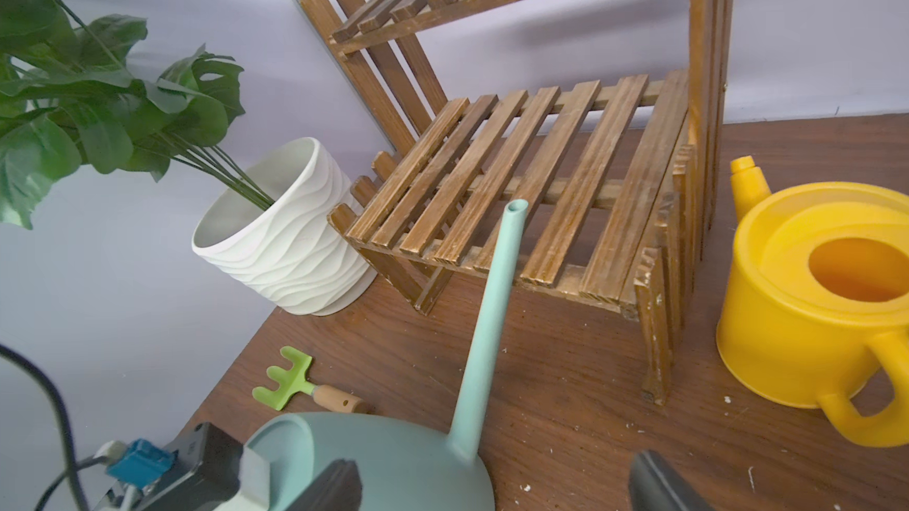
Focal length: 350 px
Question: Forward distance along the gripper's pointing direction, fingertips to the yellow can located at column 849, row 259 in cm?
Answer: Roughly 12cm

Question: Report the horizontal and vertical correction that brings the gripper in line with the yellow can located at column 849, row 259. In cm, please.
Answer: Right by 20cm, then up by 1cm

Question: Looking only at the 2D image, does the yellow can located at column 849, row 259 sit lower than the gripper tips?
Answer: No

